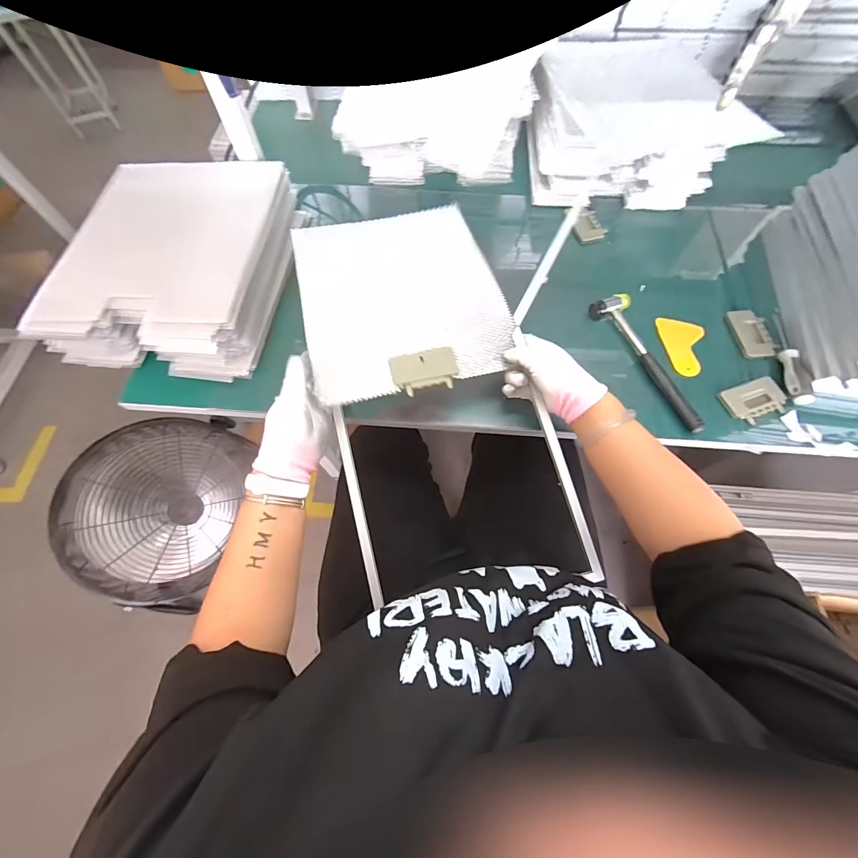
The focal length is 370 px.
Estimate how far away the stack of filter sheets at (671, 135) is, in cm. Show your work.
Edges: (528, 130), (780, 132)
Actual span ≈ 48.8 cm
Apparent span = √((780 − 528)² + (132 − 130)²) = 252 px
Depth = focal length × actual span / apparent span = 370 × 48.8 / 252 = 71.7 cm
